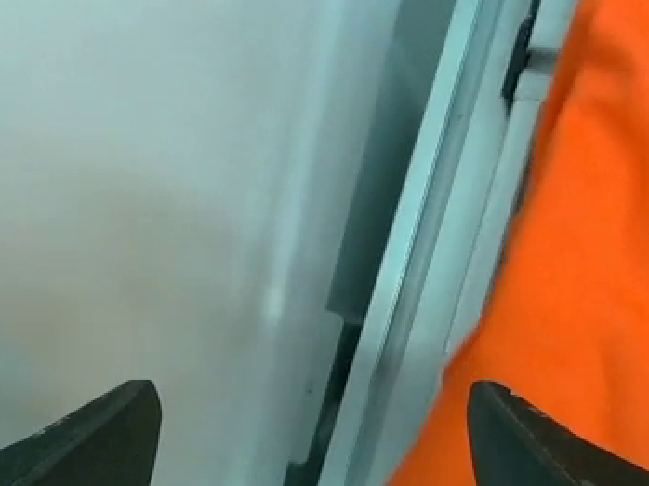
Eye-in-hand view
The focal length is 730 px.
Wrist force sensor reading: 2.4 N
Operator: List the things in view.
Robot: Orange cloth, pale grey panel, long raised rails, two dark gripper fingers
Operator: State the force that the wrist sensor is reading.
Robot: 2.4 N
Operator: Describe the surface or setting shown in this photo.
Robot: It's a close view of a smooth, pale grey surface, with a long raised edge running along it.
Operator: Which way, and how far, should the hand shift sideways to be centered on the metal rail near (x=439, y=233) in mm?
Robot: 43 mm to the right
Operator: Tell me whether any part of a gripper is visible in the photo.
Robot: Yes, it is.
